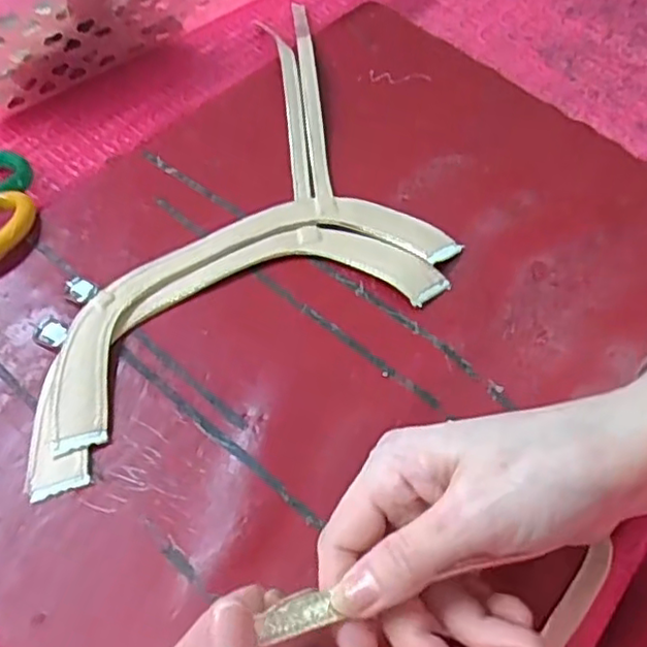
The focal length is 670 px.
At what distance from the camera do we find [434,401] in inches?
11.91

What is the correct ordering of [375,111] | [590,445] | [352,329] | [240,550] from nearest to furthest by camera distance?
[590,445]
[240,550]
[352,329]
[375,111]

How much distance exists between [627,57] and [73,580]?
1.508ft

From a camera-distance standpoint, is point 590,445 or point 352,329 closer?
point 590,445

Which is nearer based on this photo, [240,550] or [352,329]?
[240,550]

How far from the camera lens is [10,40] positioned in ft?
1.180

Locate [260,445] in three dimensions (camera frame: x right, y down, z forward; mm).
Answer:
(-27, 53, 290)

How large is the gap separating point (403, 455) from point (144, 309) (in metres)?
0.159

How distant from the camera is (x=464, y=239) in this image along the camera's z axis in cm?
34.9

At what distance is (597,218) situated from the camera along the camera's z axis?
370 mm

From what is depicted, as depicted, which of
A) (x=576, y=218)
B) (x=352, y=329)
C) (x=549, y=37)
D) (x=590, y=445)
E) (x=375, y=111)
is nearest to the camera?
(x=590, y=445)

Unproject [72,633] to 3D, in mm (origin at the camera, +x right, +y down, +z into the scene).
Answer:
(-94, 116, 250)

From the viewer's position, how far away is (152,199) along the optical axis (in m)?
0.359

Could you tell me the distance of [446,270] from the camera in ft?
1.108

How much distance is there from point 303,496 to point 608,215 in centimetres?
23.1

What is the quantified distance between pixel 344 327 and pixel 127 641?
161mm

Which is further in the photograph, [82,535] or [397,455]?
[82,535]

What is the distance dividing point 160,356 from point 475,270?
0.162m

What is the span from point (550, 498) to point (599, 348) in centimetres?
14.6

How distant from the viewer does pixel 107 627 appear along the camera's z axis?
0.825ft

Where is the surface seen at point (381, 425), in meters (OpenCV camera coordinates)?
(0.026, 0.046, 0.299)

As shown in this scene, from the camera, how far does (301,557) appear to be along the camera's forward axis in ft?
0.884

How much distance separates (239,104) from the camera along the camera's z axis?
396 mm
